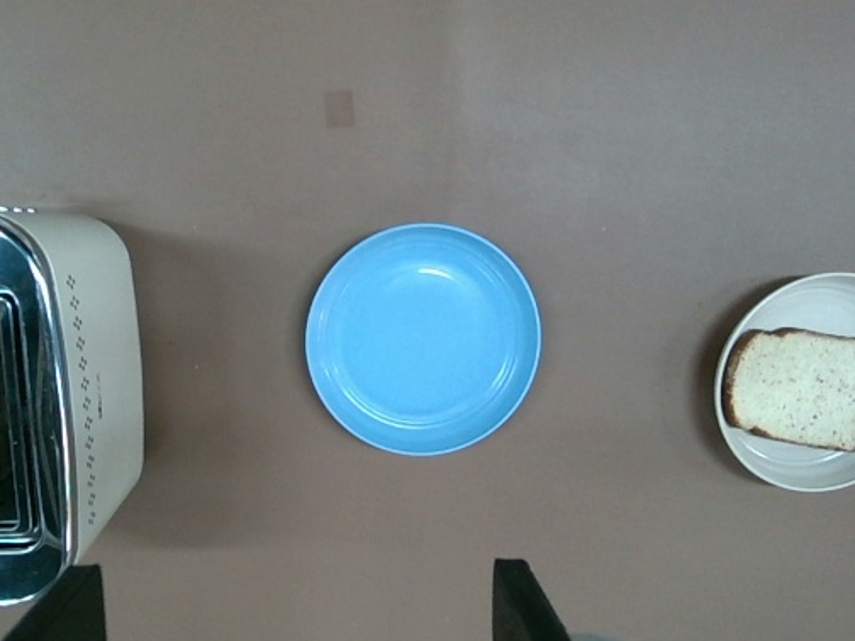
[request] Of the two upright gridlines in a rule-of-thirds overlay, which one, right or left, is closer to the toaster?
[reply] Left
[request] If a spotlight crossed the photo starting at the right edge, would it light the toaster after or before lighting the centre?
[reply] After
